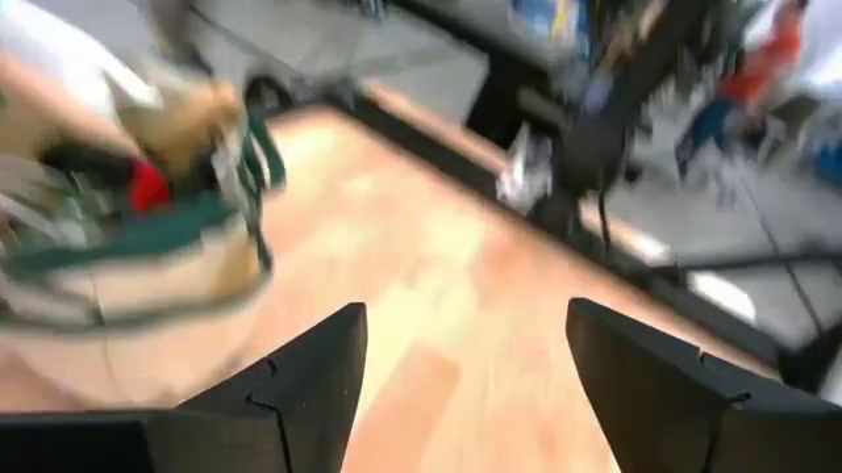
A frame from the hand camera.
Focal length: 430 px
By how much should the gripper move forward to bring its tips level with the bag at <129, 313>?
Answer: About 2.4 in.
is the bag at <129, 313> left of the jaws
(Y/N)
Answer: Y.
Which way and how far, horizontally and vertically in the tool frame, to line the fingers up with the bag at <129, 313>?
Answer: Left 5.3 in, down 1.4 in.
